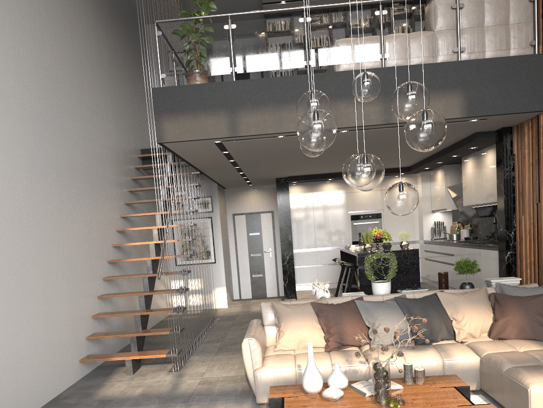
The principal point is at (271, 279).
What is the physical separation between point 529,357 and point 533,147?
2.87 meters

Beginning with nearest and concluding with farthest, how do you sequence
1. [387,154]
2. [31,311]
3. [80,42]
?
[31,311] < [80,42] < [387,154]

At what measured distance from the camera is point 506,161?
5888 mm

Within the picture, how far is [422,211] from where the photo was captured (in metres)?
9.58

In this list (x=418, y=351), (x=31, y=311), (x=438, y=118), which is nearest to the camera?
(x=438, y=118)

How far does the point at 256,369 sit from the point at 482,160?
505 centimetres

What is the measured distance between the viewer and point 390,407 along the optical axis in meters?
3.06

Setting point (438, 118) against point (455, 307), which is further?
point (455, 307)

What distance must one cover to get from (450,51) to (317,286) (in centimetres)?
296

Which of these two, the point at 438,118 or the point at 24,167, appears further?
the point at 24,167

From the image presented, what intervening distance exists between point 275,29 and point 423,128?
10.7 feet

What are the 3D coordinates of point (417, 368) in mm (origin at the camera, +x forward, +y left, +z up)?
(3471, -1093, -662)

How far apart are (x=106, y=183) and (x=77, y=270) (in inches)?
68.4

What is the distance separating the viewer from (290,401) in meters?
3.29

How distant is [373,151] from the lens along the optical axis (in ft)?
22.9

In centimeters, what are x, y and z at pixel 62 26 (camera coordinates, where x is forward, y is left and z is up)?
(571, 257, 311)

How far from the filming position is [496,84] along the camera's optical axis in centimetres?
505

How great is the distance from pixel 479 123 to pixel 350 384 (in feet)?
12.4

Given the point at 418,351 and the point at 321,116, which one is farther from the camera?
the point at 418,351

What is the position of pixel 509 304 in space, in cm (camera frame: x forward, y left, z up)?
(446, -229, -23)

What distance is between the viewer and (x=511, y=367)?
361 centimetres

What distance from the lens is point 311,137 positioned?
2.67 metres

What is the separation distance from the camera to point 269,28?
514 cm
